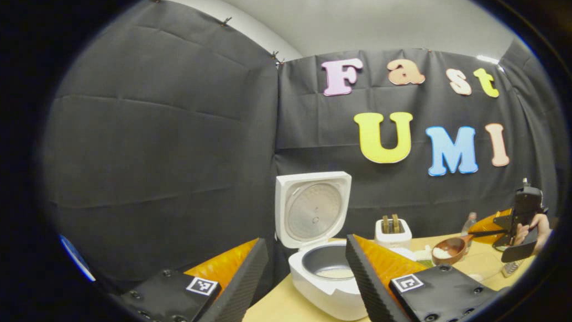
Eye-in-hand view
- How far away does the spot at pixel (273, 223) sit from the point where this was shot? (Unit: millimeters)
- 1149mm.
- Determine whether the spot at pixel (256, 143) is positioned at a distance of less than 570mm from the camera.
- No.
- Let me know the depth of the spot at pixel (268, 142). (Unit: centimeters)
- 121.5cm.
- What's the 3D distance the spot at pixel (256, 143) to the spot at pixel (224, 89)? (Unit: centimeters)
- 43.6cm.
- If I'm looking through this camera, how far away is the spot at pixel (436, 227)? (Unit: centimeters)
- 68.6cm.
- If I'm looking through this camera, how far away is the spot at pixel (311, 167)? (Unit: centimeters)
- 109.2cm.
